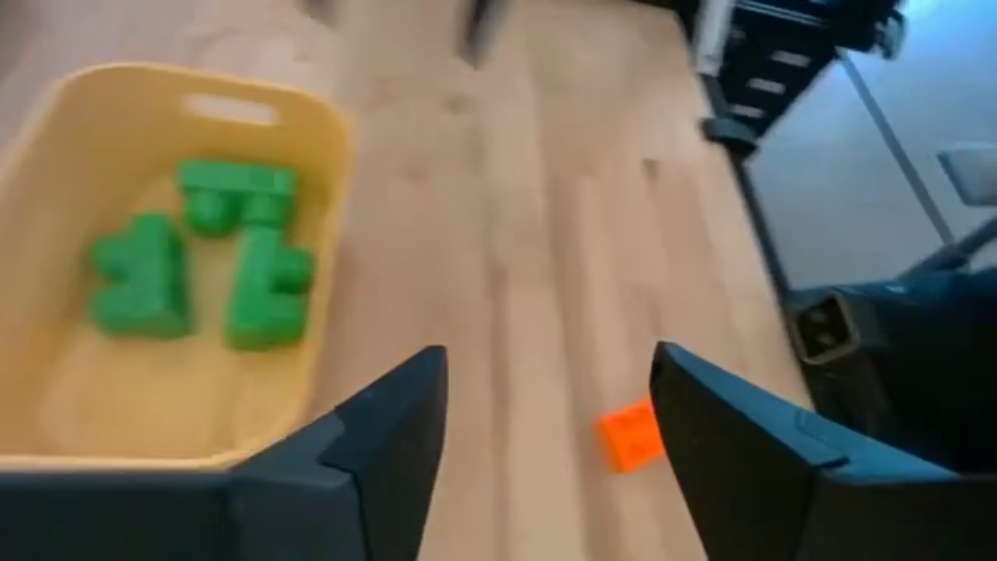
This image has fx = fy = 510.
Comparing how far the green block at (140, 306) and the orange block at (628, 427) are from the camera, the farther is the orange block.
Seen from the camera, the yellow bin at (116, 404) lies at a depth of 26 centimetres.
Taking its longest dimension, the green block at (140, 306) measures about 7 centimetres.
